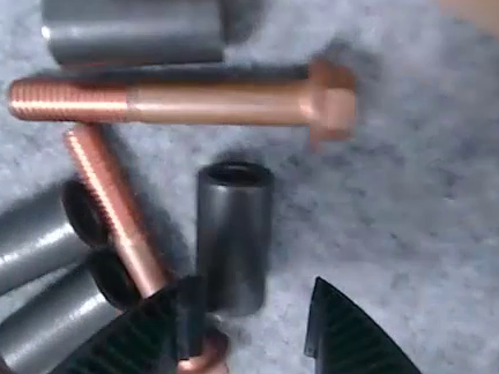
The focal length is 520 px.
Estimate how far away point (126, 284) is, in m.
0.132
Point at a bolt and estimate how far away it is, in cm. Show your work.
Position in the image: (319, 102)
Opposite edges: (22, 119), (356, 97)
Size in the image = √((356 - 22)² + (119 - 97)²) = 335 px
Physical size ≈ 7.3 cm
Distance from the camera = focal length × physical size / size in the image = 520 × 7.3 / 335 = 11.3 cm
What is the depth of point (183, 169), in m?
0.127
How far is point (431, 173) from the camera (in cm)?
12.8
